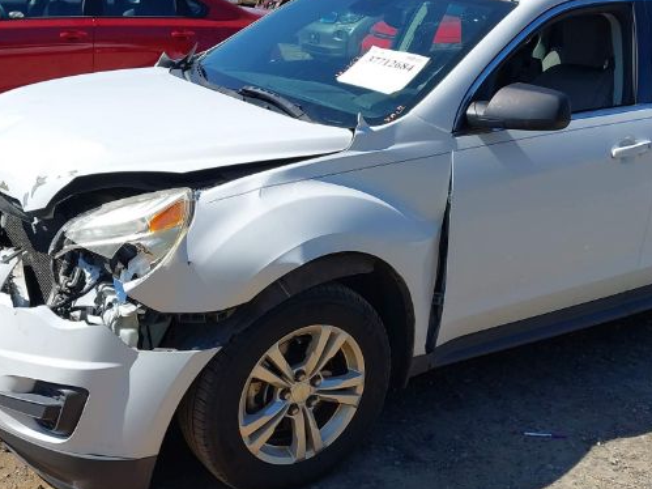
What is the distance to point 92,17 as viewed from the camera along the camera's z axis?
9.17m

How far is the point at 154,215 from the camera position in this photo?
9.81 ft

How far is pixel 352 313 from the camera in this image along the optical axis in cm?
340

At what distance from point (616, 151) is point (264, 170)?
1.70m

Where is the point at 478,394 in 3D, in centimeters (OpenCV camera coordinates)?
(71, 70, 445)

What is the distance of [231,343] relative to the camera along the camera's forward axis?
3.12m

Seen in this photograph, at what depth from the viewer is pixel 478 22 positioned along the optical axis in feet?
12.9

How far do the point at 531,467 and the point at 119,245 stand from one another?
1955mm

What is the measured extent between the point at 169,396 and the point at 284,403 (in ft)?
1.56

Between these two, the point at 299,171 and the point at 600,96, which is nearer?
the point at 299,171

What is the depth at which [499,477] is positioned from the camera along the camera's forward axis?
3.78 m

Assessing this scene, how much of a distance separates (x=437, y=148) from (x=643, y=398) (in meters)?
1.81

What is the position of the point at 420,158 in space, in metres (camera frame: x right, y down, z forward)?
(0.35, -0.32, 3.56)

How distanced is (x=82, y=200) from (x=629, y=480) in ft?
7.88

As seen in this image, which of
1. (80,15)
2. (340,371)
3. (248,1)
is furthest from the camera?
(248,1)

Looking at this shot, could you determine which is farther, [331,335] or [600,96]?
[600,96]

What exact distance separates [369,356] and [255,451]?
54 centimetres

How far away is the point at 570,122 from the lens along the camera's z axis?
391cm

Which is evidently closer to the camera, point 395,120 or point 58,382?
point 58,382

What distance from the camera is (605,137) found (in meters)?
4.12

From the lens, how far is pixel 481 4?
4027 millimetres

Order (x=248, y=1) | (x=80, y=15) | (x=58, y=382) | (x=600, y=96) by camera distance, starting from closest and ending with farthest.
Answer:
(x=58, y=382), (x=600, y=96), (x=80, y=15), (x=248, y=1)

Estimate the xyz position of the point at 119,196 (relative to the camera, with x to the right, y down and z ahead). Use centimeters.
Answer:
(-71, -16, 325)
